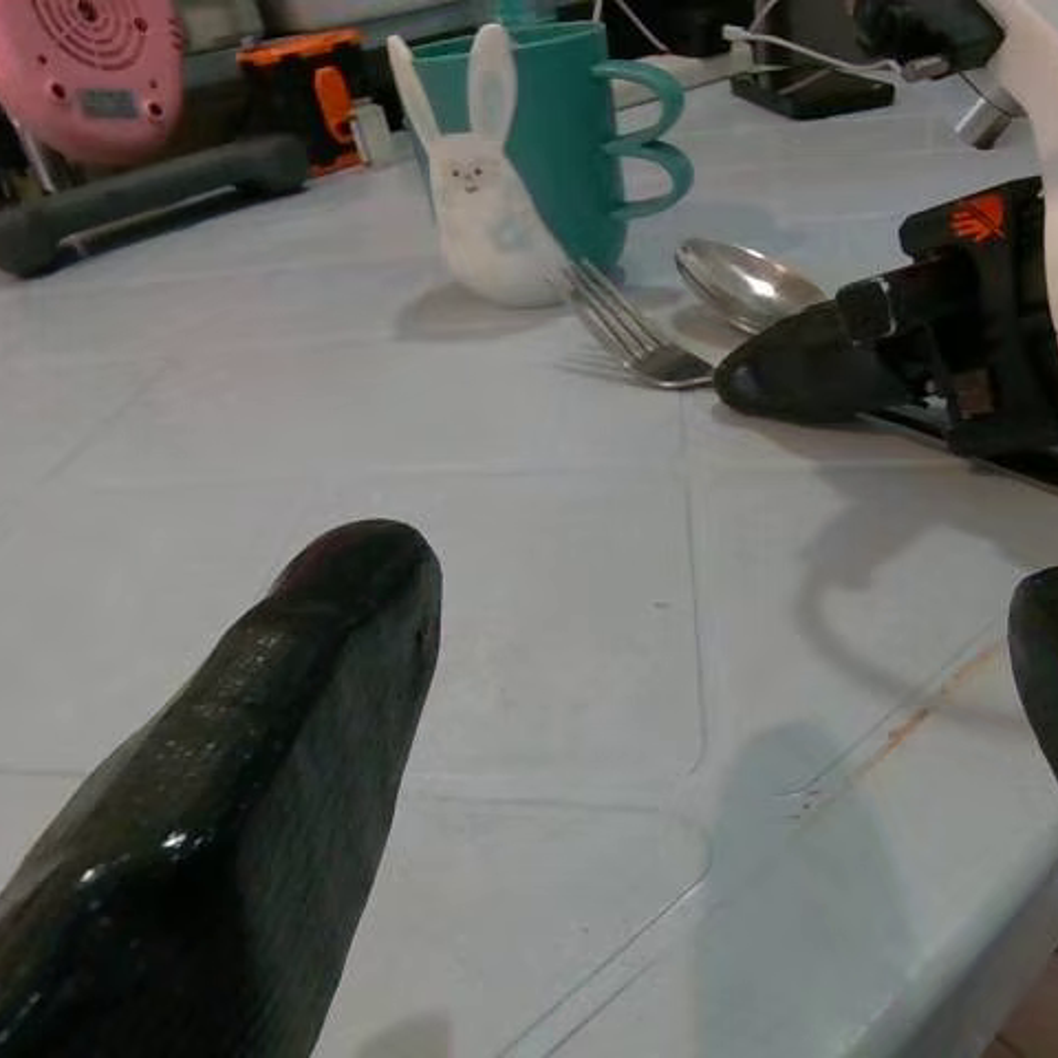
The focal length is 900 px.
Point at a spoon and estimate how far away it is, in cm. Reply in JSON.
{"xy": [754, 292], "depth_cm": 31.0}
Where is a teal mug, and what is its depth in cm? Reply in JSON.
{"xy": [567, 148], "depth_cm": 32.7}
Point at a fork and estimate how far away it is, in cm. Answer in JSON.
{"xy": [666, 364], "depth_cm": 30.2}
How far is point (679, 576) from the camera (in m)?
0.213
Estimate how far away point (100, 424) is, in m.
0.338
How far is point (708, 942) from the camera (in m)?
0.138
